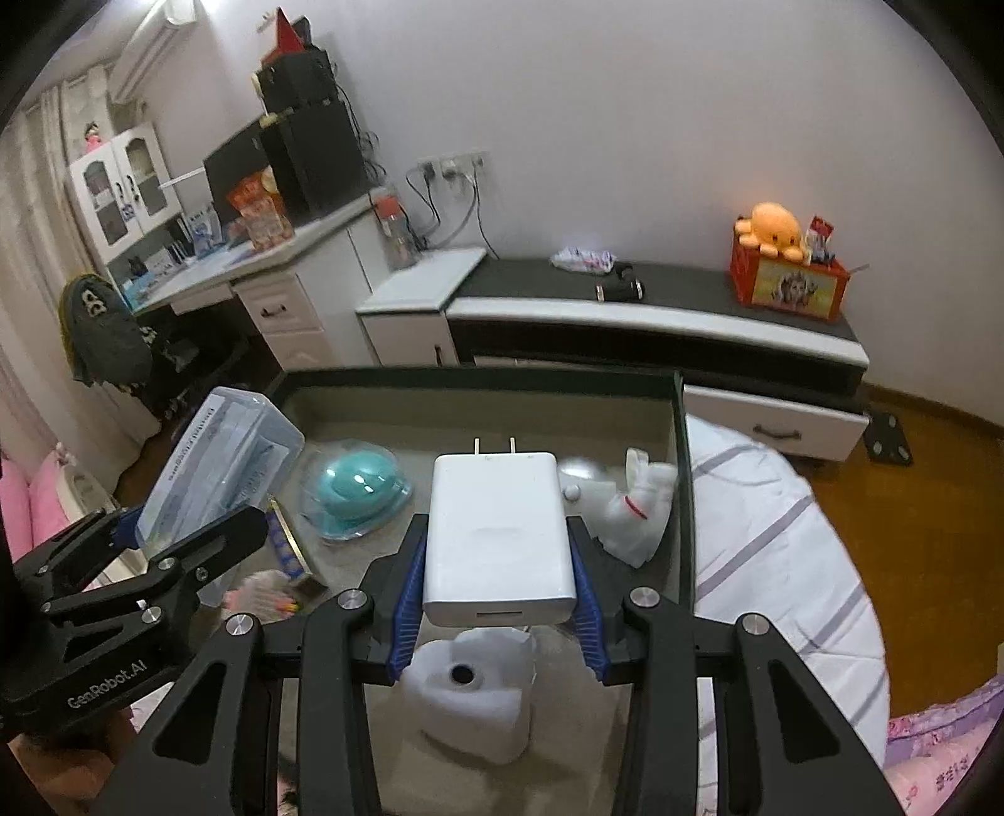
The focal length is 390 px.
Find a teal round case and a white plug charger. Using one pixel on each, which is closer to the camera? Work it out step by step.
Teal round case: pixel (357, 490), depth ≈ 21.2 cm
White plug charger: pixel (498, 534), depth ≈ 10.2 cm
Comparison: 10.2 < 21.2
Closer: white plug charger
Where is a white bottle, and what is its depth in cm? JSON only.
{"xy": [470, 697], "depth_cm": 10.5}
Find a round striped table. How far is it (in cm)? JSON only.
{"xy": [785, 565], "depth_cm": 15.5}
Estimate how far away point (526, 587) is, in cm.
9.0
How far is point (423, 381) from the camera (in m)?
0.24
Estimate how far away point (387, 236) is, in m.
1.14
